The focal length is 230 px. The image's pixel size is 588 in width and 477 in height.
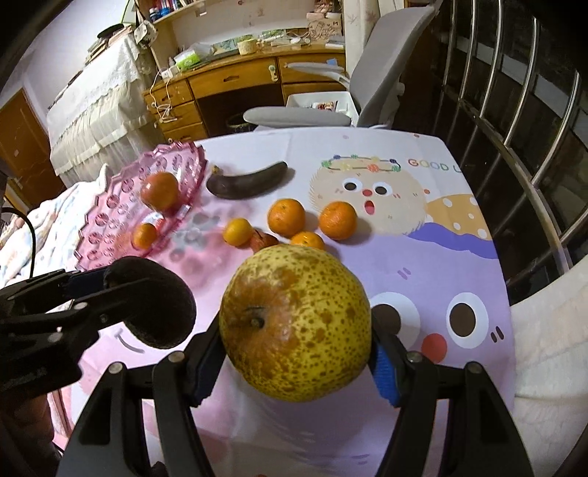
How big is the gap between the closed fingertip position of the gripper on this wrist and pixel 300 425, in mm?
138

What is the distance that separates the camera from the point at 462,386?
0.186 ft

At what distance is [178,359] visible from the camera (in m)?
0.072

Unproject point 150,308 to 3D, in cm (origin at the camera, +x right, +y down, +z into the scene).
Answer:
(-8.4, 3.2, 10.8)

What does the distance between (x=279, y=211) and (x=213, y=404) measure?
231mm

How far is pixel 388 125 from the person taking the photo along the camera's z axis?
48.5 centimetres

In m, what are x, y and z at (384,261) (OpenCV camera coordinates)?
(0.104, 0.010, 0.247)

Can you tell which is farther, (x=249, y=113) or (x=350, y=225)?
(x=249, y=113)

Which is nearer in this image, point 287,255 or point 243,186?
point 287,255

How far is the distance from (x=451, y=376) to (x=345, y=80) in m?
1.042

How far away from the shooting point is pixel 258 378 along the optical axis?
0.249 ft

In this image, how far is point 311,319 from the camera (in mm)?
74

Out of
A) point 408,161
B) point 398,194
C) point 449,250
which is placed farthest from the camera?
point 408,161

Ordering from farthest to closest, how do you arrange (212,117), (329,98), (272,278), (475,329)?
(212,117), (329,98), (475,329), (272,278)

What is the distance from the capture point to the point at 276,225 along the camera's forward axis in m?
0.260

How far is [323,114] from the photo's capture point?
16.33 inches

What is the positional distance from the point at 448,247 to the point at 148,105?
156.1 cm

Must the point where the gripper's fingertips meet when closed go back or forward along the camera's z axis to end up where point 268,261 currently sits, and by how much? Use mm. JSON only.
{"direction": "back", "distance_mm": 41}

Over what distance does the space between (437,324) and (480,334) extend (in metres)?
0.066

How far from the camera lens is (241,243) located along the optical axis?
10.70 inches

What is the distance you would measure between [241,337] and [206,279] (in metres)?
0.202

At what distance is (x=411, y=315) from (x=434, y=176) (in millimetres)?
244

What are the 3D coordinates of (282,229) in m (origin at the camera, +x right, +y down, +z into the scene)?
(-0.015, -0.027, 0.260)

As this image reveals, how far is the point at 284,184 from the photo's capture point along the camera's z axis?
0.329 metres

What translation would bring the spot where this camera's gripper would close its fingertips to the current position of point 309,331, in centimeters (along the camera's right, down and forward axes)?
(0.4, -1.0, -5.6)

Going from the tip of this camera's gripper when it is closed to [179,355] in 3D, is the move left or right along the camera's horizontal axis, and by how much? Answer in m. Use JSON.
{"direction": "left", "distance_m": 0.047}
